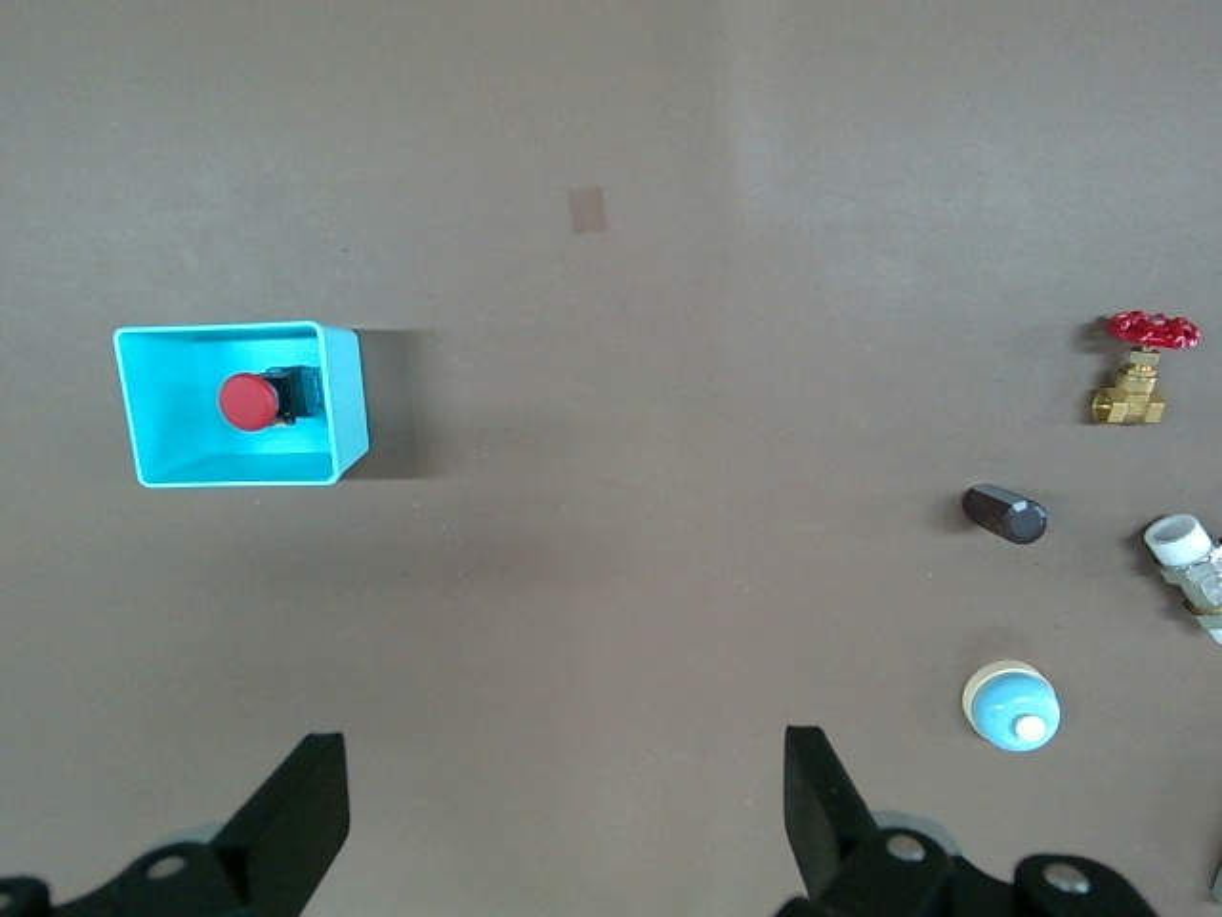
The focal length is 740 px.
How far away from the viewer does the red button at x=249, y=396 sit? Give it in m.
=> I'd estimate 0.476 metres.
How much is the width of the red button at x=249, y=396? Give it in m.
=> Around 0.038 metres across.
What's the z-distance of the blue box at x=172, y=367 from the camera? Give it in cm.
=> Estimated at 52.6 centimetres.
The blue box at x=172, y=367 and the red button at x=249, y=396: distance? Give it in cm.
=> Roughly 9.7 centimetres.
